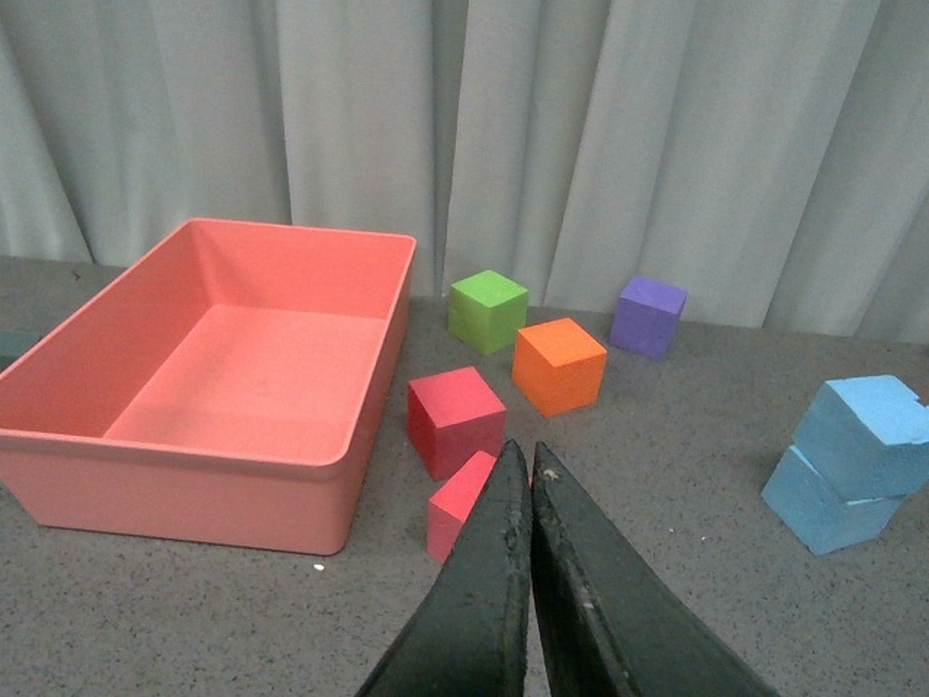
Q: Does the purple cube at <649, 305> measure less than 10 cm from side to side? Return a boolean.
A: True
